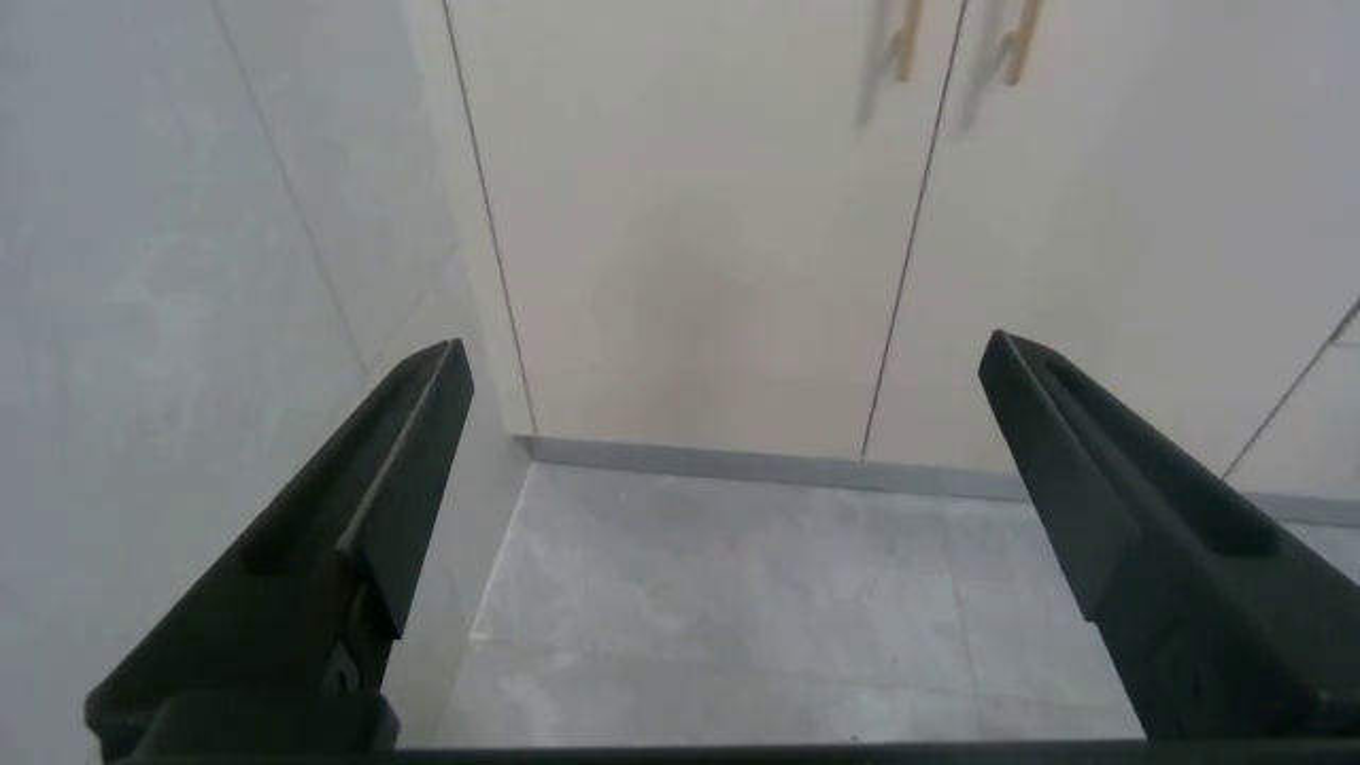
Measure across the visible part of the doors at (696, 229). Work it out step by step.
Real size ≈ 38.8 cm
Edge pixels: (494, 229), (908, 229)
Size in the image = 908 - 494 = 414 px
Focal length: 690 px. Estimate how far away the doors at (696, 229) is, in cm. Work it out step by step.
Distance = focal length · real size / size in the image = 690 · 38.8 / 414 = 64.7 cm
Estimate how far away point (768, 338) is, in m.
0.729
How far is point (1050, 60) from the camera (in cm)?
52.7
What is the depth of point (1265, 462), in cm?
78.3
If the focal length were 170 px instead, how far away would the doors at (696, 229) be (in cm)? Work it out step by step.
Distance = focal length · real size / size in the image = 170 · 38.8 / 414 = 15.9 cm
